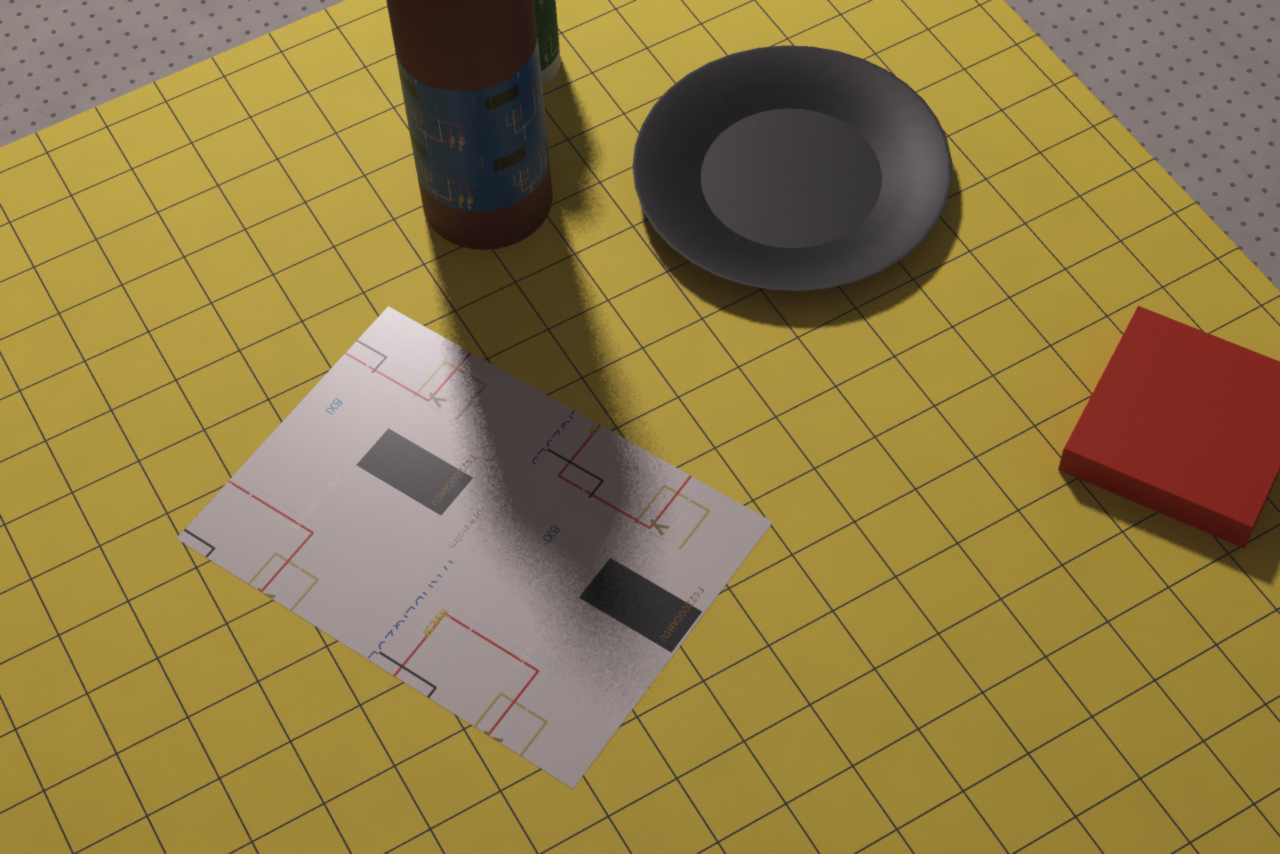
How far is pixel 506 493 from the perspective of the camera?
1.328m

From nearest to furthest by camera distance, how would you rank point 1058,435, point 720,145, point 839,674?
1. point 839,674
2. point 1058,435
3. point 720,145

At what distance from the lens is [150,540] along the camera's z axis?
4.321ft

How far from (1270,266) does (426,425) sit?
124.7 centimetres

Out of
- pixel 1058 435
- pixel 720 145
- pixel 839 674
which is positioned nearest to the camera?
pixel 839 674

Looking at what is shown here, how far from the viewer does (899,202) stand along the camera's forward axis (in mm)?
1433

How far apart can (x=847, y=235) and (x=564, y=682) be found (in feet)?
1.214

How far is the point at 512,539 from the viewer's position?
1310mm

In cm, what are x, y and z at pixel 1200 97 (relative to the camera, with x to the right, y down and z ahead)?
(63.0, -37.0, 242.8)

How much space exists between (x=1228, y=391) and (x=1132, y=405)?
2.38 inches

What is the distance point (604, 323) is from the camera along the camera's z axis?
1397 millimetres

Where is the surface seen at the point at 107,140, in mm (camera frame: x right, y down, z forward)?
(-369, -198, 1495)

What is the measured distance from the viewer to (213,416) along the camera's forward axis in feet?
4.481

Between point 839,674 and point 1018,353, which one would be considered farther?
point 1018,353

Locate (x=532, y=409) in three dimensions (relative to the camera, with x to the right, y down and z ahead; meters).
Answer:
(-0.068, -0.011, 1.362)

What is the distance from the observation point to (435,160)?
1369mm

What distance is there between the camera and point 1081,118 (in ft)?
4.860

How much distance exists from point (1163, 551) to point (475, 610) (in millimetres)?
413

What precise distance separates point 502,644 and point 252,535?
0.569ft

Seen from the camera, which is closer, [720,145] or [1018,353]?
[1018,353]

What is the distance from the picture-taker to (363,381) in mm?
1377

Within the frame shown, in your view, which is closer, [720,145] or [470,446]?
[470,446]

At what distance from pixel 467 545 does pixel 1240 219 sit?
1303mm
